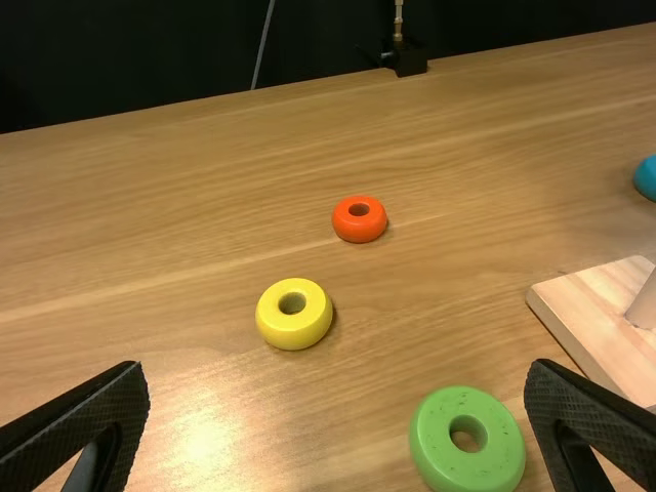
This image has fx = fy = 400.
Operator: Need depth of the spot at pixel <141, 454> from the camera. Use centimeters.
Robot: Approximately 20.8 centimetres
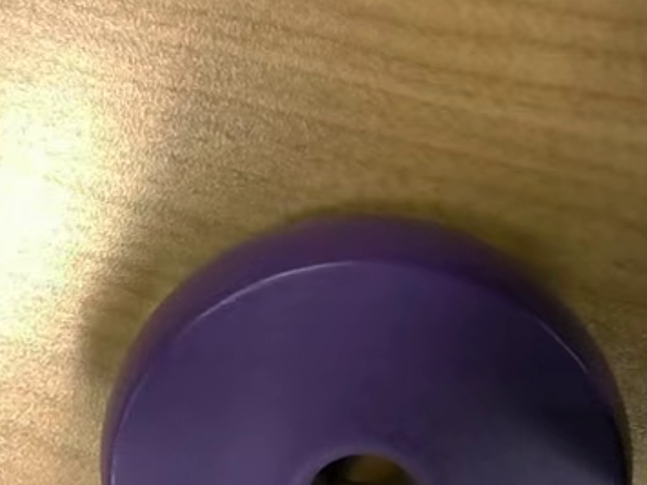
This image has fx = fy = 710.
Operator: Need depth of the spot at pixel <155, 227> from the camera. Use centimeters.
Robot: Approximately 11.0 centimetres
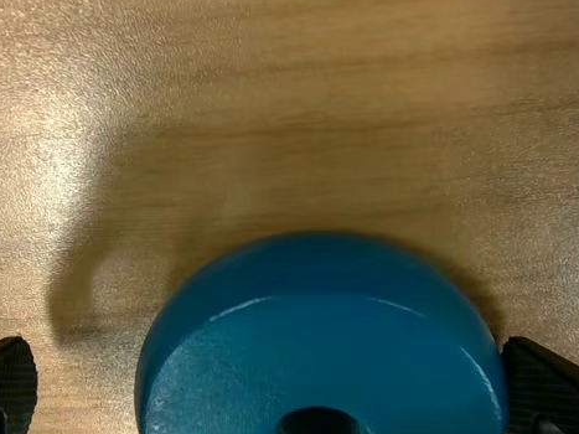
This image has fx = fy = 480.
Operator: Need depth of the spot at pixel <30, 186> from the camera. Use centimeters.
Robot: Approximately 8.8 centimetres
